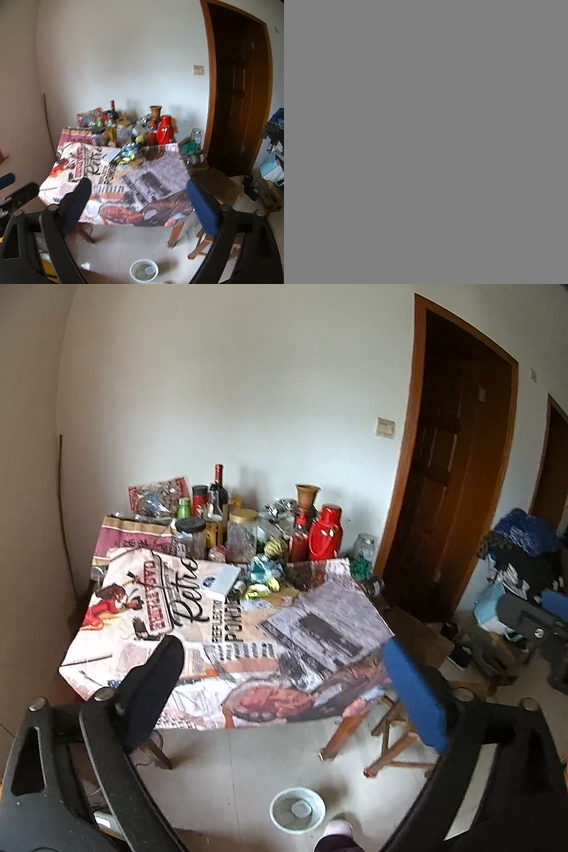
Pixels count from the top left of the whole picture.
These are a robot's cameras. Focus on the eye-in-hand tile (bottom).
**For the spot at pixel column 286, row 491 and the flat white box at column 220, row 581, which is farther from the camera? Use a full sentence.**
In terms of distance to the camera, between the spot at pixel column 286, row 491 and the flat white box at column 220, row 581 the larger belongs to the spot at pixel column 286, row 491.

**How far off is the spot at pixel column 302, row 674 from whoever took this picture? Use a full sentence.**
In this image, the depth of the spot at pixel column 302, row 674 is roughly 0.489 metres.

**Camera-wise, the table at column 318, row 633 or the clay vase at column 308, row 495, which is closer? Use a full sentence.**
Of the table at column 318, row 633 and the clay vase at column 308, row 495, the lower depth value goes to the table.

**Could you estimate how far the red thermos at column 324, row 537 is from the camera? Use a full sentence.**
The distance between the lens and the red thermos at column 324, row 537 is 0.811 metres.

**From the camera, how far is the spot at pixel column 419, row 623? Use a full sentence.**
The camera is separated from the spot at pixel column 419, row 623 by 1.064 metres.

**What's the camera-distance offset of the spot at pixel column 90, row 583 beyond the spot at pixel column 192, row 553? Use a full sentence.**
With the spot at pixel column 192, row 553 set to zero depth, the spot at pixel column 90, row 583 sits at 0.302 metres.

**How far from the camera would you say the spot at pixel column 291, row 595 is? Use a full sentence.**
From the viewpoint of this photo, the spot at pixel column 291, row 595 is 0.641 metres away.

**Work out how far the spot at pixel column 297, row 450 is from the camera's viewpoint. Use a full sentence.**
From the viewpoint of this photo, the spot at pixel column 297, row 450 is 0.996 metres away.

